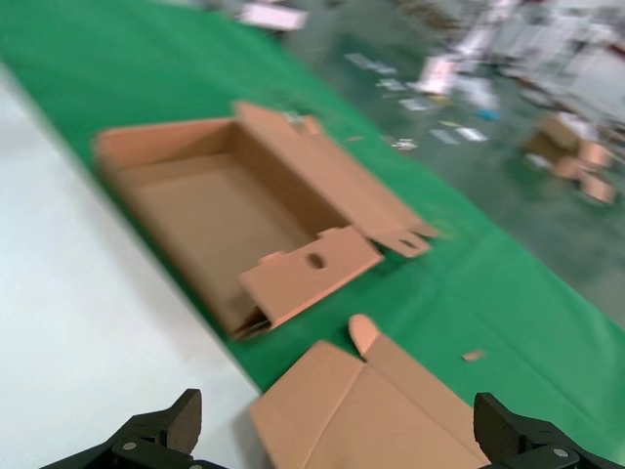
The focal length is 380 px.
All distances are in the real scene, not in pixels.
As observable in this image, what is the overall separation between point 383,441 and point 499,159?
3.612m

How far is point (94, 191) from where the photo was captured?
369 mm

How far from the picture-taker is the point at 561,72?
517.9cm

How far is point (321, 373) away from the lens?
0.317m

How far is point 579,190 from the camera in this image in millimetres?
3753

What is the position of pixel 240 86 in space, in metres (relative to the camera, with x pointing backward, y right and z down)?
(-0.678, -0.131, -0.268)

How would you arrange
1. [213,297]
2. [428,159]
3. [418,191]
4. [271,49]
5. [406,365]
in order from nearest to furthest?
[213,297]
[406,365]
[418,191]
[271,49]
[428,159]

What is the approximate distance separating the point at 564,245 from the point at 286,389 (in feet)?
10.125

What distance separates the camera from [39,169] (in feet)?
1.183

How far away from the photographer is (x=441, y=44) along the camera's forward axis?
515.4cm

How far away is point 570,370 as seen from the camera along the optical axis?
0.496m

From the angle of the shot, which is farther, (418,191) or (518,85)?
(518,85)

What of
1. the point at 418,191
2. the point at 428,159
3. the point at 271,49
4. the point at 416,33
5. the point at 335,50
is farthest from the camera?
the point at 416,33

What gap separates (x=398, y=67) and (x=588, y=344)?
13.030 feet

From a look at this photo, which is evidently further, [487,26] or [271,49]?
[487,26]

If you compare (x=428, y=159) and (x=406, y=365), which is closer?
(x=406, y=365)

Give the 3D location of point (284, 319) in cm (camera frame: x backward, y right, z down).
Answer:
(-30.2, -2.4, 6.5)

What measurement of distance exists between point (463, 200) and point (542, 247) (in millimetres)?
2238

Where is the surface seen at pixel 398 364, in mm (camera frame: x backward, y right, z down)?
(-384, 85, 128)

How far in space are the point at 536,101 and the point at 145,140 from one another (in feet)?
20.747

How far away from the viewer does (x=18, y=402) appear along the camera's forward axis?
0.224m

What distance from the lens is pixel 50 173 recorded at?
36.2cm

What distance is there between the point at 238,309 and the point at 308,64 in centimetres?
312.9
